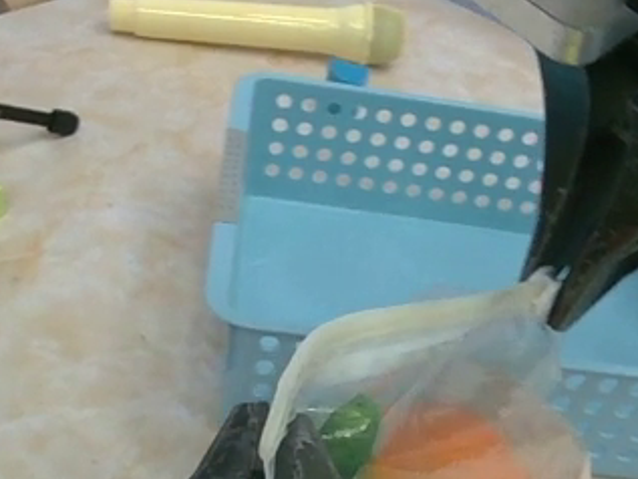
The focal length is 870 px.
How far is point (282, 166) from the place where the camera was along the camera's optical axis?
21.47 inches

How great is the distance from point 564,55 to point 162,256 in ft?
1.161

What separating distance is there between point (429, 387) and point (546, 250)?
0.386 ft

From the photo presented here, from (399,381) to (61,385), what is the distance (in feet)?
0.906

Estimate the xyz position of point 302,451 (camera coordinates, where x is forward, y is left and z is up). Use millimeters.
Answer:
(118, 2, -29)

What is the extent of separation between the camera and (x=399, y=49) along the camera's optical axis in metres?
0.723

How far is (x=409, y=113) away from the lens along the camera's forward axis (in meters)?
0.527

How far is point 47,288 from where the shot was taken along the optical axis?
46.6 cm

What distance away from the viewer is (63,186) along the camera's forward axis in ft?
1.773

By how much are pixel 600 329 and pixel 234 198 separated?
240mm

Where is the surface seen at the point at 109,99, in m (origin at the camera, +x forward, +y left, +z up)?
(0.629, 0.151, 0.100)

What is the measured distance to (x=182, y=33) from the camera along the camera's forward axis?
2.306 feet

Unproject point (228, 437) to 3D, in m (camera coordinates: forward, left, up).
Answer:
(0.126, 0.014, -0.029)

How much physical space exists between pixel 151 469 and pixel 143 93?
0.338m

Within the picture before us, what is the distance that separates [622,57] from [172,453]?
0.264 metres

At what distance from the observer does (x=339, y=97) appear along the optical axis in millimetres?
520

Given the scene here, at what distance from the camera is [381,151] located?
54.2 centimetres

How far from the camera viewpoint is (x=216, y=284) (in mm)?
366
